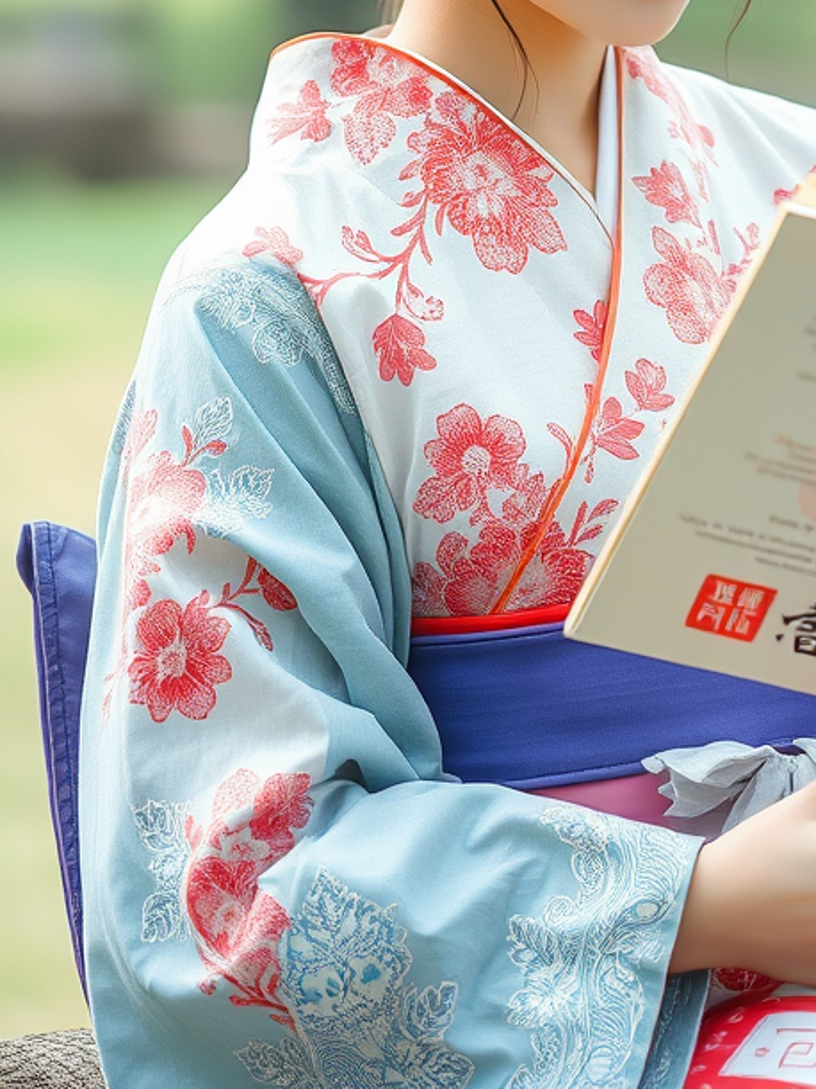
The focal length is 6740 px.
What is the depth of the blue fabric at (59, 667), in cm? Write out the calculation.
Edges: (82, 532), (82, 994)
Actual size ≈ 19.2 cm
Size in the image = 994 − 532 = 462 px
Distance = focal length × actual size / size in the image = 6740 × 19.2 / 462 = 280.1 cm
